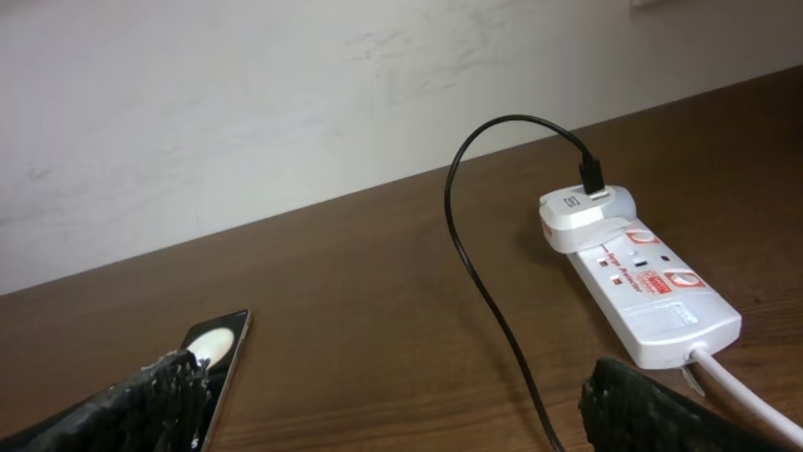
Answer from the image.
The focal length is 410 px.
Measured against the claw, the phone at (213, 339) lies left.
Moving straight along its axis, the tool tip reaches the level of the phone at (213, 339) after 25cm.
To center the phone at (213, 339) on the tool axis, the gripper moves 19cm to the left and 20cm down.
